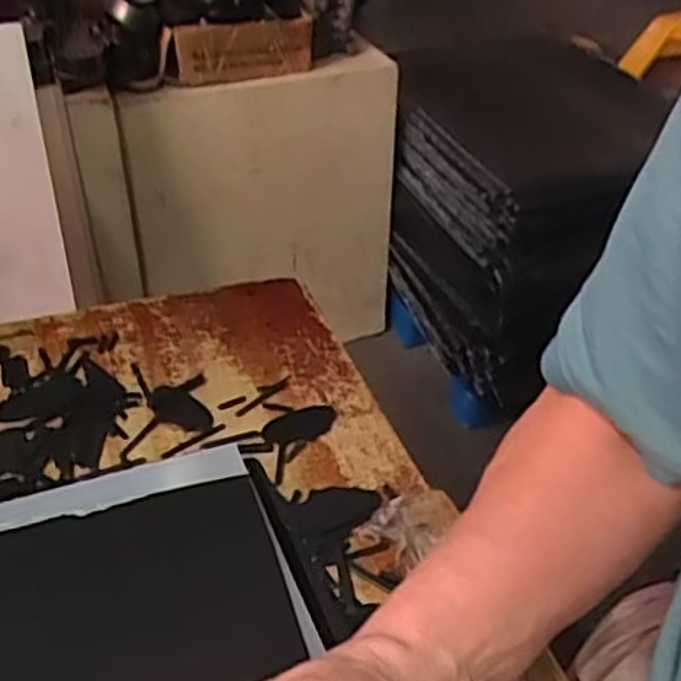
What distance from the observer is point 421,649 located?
310mm

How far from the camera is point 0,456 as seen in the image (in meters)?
0.54

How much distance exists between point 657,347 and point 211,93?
132.3cm

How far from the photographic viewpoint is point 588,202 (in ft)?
5.04

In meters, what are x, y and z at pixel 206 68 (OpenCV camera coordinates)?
(-0.250, -0.508, 1.510)

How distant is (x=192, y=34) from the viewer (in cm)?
146.6

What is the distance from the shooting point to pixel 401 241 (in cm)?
183.6

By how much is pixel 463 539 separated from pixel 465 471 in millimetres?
1578

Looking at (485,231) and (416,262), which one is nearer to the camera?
(485,231)

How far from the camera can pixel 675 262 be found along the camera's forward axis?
322 millimetres

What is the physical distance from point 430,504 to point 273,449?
117mm

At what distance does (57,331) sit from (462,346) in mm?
1086

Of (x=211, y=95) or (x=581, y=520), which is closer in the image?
(x=581, y=520)

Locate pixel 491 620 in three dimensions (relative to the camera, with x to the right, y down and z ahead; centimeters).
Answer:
(6.0, 11.2, 33.1)

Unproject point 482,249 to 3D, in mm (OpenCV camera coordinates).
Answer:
(263, -169, 1518)

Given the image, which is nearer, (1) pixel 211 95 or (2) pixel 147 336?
(2) pixel 147 336

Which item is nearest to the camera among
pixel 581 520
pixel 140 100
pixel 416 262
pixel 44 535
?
pixel 581 520

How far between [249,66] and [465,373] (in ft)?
2.42

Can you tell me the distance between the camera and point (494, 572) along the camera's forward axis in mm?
338

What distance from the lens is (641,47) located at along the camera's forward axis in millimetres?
2478

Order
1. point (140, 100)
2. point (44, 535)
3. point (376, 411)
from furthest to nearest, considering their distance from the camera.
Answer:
point (140, 100) > point (376, 411) > point (44, 535)

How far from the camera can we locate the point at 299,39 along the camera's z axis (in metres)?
1.55

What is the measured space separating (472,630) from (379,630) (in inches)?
1.51
